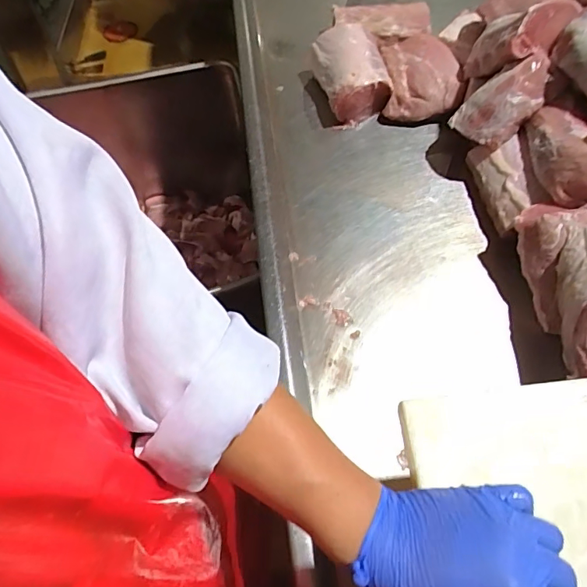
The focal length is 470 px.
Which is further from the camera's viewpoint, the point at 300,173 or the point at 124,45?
the point at 124,45

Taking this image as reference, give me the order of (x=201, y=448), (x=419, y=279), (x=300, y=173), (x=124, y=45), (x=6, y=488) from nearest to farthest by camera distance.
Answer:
(x=6, y=488), (x=201, y=448), (x=419, y=279), (x=300, y=173), (x=124, y=45)

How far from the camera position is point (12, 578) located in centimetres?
18.3

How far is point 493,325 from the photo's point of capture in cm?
60.7

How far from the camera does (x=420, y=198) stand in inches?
28.72

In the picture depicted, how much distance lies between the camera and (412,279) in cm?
65.6

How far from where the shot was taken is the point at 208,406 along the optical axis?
0.893 feet

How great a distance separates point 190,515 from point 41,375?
178 millimetres

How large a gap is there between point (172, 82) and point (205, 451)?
45.21 inches

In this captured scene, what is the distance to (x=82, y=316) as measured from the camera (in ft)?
0.838

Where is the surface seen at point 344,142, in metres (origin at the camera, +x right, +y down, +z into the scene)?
(0.089, -0.263, 0.813)

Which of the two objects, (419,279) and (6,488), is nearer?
(6,488)

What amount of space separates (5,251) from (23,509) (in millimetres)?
111

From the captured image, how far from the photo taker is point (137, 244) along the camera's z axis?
27.4 centimetres

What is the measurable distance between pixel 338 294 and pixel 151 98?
0.935 metres

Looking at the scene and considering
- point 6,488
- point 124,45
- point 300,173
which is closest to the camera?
point 6,488

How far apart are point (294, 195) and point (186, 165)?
88.5cm

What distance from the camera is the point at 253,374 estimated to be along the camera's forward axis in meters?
0.291

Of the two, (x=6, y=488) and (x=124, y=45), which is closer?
(x=6, y=488)

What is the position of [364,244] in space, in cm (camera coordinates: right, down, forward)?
(10.5, -7.2, 69.0)

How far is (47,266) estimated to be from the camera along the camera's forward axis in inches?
9.05

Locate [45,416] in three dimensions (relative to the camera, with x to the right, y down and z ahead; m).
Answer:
(-0.109, 0.054, 0.206)

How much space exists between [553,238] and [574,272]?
0.195 ft
